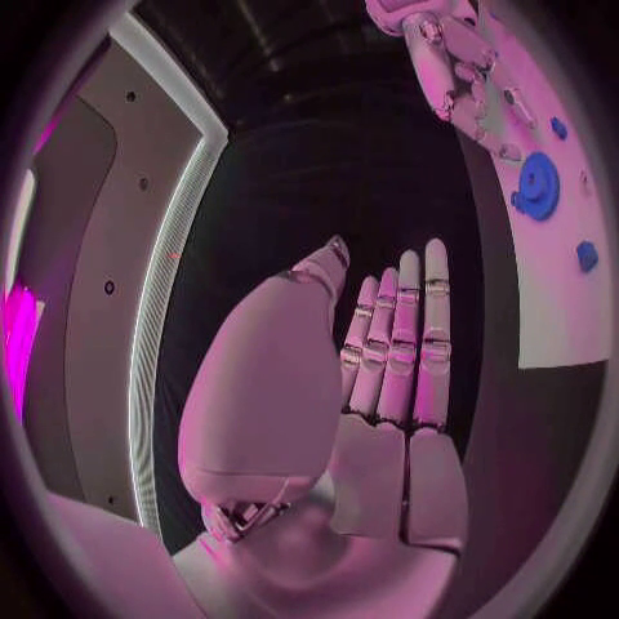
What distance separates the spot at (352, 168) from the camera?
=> about 689 millimetres
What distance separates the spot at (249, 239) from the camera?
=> about 771 millimetres
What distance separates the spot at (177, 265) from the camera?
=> about 931 millimetres
